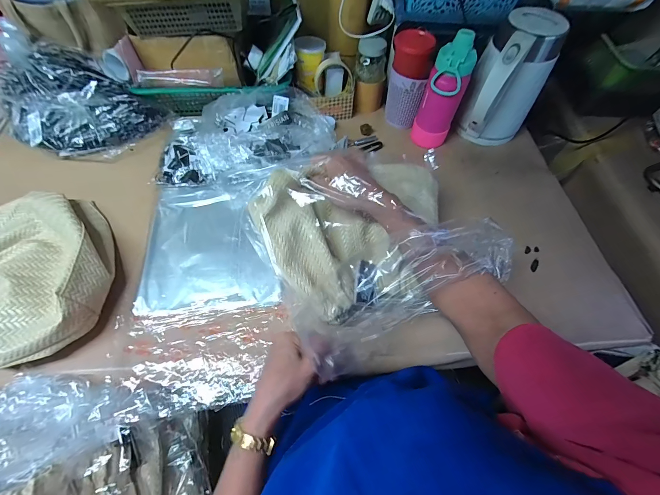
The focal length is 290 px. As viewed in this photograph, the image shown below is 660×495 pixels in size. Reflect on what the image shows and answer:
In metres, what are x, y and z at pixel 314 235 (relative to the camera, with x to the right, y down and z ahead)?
(-0.021, -0.017, 0.406)

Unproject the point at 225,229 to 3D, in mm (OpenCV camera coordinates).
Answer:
(-191, -32, 527)

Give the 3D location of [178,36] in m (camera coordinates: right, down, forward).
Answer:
(-0.305, -0.423, 0.581)

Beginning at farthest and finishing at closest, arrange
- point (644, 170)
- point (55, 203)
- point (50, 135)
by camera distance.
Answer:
point (644, 170), point (50, 135), point (55, 203)

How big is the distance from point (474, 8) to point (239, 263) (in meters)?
0.68

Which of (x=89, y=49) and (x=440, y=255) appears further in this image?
(x=89, y=49)

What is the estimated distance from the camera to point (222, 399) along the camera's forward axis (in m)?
0.39

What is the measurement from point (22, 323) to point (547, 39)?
0.93 meters

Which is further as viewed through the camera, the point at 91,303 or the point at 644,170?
the point at 644,170

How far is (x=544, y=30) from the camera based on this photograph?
50.2cm

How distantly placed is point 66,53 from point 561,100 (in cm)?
112.6

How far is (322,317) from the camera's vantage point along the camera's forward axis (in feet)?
1.32

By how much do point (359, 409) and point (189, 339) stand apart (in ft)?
0.95

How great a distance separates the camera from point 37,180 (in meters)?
0.69

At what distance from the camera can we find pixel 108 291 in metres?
0.45

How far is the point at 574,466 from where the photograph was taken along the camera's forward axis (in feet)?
0.58

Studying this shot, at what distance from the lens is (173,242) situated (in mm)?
509

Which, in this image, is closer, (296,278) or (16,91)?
(296,278)

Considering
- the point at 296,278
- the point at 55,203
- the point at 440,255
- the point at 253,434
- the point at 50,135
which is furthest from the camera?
the point at 50,135

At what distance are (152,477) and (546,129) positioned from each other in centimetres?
114.2

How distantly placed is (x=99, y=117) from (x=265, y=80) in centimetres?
33.9

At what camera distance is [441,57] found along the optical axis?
20.36 inches

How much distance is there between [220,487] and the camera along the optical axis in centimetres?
29.3
